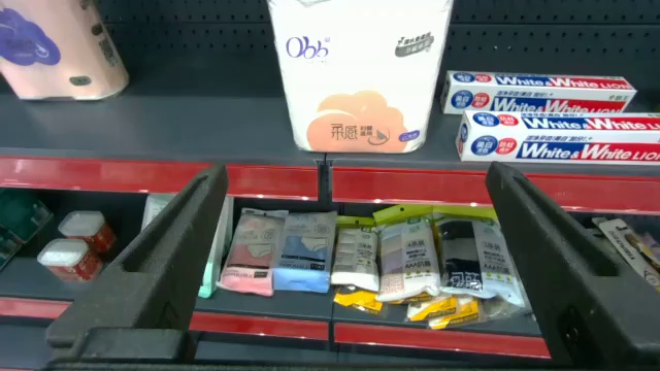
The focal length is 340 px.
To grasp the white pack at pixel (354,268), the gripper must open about 8.7 centimetres.
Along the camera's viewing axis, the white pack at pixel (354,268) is 71.1 centimetres out.
